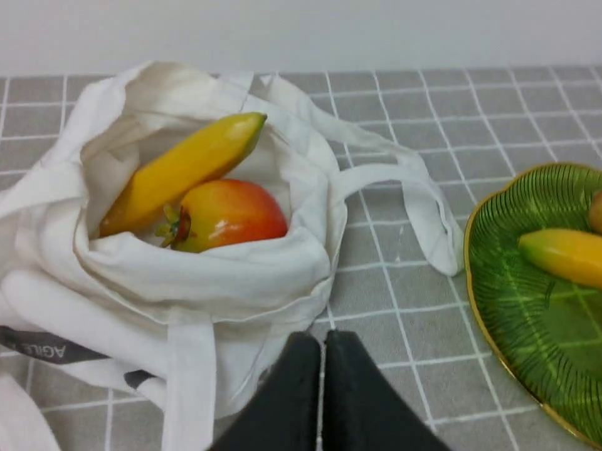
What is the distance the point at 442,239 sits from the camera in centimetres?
43.6

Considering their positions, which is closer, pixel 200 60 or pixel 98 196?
pixel 98 196

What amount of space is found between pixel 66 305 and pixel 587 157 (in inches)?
18.25

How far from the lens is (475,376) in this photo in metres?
0.375

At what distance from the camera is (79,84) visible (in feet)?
1.701

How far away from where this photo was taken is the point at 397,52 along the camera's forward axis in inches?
22.26

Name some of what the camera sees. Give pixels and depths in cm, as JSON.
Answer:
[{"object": "red fruit", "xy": [229, 213], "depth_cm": 35.1}, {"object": "banana", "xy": [184, 168], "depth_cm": 37.1}]

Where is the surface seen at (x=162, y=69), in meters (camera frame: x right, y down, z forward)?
(-0.098, -0.111, 0.406)

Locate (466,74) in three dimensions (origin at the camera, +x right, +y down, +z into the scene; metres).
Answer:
(0.172, -0.157, 0.588)

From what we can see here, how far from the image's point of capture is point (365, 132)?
48.7cm

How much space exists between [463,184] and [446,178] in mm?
15

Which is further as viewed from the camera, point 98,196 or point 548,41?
point 548,41

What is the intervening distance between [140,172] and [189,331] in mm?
129

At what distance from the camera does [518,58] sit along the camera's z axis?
0.598 metres

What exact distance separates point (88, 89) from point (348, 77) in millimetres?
268

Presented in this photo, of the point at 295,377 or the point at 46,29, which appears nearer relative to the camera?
the point at 295,377

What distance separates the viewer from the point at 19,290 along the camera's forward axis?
0.316 m

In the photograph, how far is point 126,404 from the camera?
337mm
